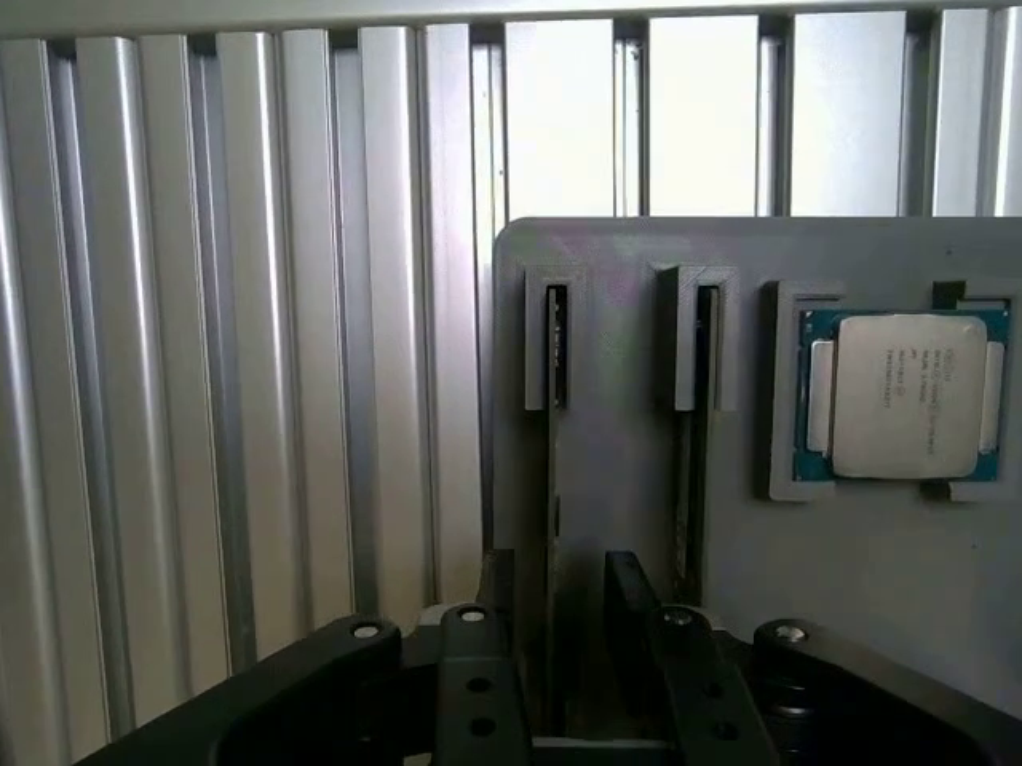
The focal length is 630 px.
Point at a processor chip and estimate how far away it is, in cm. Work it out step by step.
Location: (911, 374)
Endpoints: (906, 477), (912, 314)
Size in pixels = sqrt((912 - 906)^2 + (477 - 314)^2) = 163 px
Physical size: about 4.2 cm
Depth = focal length * physical size / size in pixels = 630 * 4.2 / 163 = 16.2 cm
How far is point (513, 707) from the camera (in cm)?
8.0
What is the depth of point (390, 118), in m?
0.177
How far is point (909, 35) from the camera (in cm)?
17.4
